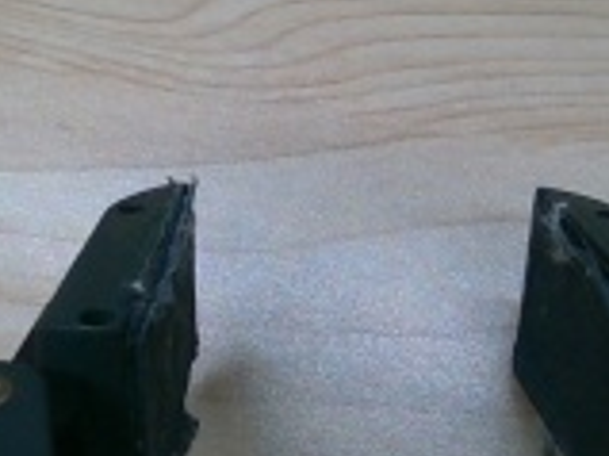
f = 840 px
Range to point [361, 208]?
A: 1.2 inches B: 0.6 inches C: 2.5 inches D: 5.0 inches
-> D: 5.0 inches
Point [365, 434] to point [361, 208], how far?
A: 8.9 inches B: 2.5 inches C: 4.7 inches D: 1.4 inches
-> D: 1.4 inches
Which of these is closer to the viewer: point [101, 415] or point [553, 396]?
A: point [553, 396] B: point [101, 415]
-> B: point [101, 415]
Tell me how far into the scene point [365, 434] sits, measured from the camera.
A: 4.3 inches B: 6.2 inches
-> A: 4.3 inches
